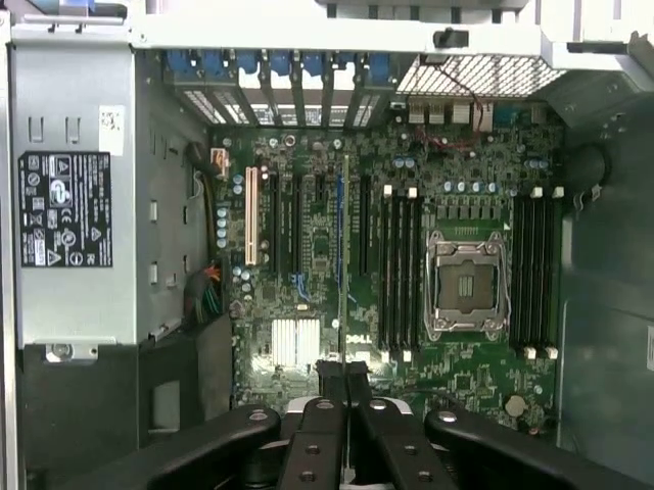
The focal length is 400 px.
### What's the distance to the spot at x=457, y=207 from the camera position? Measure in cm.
37.0 cm

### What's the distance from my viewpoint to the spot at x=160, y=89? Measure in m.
0.255 m

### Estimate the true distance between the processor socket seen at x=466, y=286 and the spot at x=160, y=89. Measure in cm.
29.8 cm

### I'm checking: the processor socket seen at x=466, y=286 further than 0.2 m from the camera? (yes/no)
yes

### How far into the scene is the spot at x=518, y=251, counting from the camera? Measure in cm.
37.5 cm

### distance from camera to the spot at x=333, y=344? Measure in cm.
37.7 cm

